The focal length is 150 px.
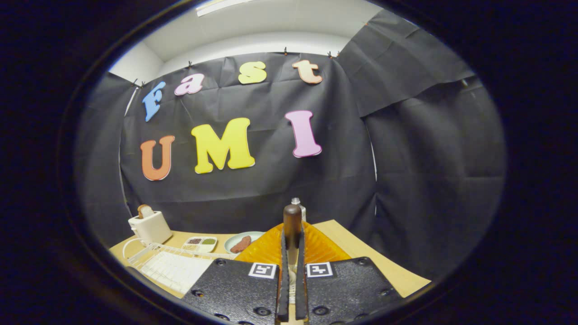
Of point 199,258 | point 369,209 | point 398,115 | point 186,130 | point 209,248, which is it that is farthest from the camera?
point 369,209

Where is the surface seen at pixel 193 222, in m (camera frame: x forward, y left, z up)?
(0.630, 0.577, -0.374)

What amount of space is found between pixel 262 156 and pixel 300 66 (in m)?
0.838

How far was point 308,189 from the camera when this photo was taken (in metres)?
0.786

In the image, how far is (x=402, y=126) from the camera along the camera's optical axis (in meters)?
0.569

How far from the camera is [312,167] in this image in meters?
0.798

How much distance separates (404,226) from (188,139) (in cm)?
135.9

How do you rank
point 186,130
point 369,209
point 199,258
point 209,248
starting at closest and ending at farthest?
point 199,258
point 209,248
point 186,130
point 369,209

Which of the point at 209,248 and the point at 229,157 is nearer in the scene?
the point at 209,248

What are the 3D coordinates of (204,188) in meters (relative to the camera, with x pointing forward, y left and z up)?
(0.672, 0.476, -0.136)

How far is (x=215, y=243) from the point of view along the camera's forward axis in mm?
451

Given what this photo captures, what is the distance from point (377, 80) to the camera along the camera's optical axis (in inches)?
24.24

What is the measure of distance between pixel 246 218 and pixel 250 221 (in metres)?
0.030

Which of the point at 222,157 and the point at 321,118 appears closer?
the point at 222,157

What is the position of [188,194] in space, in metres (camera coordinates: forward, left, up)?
(0.642, 0.581, -0.181)

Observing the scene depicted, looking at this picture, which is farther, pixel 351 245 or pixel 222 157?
pixel 222 157

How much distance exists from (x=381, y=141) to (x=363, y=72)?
568 mm

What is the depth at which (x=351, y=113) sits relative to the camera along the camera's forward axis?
2.773 feet

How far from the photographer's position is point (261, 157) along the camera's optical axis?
0.758m

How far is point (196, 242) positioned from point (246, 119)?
0.771 metres

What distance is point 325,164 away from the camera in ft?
2.664

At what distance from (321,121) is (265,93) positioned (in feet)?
1.320

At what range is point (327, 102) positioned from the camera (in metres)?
0.827
